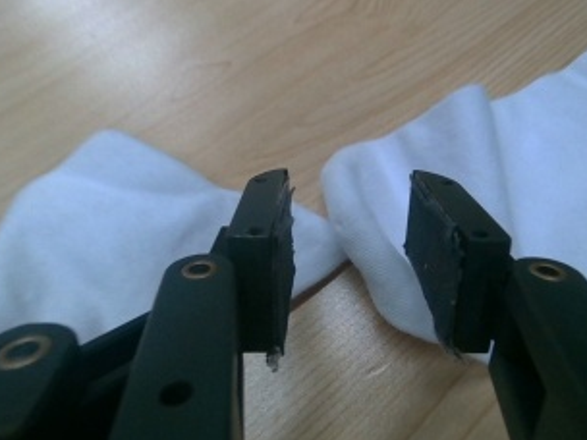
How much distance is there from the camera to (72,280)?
123 mm

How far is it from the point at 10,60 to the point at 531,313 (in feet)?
0.787

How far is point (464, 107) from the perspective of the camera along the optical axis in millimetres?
128

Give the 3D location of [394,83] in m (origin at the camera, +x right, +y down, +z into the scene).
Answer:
(0.042, -0.056, 0.170)

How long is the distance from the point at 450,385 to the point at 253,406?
2.23 inches

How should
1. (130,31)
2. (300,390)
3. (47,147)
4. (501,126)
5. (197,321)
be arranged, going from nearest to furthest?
(197,321) < (300,390) < (501,126) < (47,147) < (130,31)

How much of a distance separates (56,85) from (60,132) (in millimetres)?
28

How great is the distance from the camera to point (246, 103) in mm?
176

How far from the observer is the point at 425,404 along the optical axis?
11.5 centimetres

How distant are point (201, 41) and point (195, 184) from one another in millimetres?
90

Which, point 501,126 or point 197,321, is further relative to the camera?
point 501,126

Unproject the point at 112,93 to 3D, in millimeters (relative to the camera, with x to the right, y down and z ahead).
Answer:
(-78, -55, 188)

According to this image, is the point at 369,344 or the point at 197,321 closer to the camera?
the point at 197,321

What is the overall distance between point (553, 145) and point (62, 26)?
0.230 metres

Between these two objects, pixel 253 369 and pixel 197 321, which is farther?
pixel 253 369

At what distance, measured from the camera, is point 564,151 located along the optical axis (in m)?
0.146

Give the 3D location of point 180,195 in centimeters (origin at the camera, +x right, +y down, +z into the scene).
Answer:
(-3.6, -0.8, 13.9)

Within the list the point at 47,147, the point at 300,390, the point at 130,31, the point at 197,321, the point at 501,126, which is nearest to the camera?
the point at 197,321

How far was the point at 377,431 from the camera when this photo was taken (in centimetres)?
11.4

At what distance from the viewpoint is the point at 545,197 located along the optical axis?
5.45 inches

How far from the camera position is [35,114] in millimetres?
187

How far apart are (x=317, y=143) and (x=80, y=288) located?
93mm

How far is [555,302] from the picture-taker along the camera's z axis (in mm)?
64
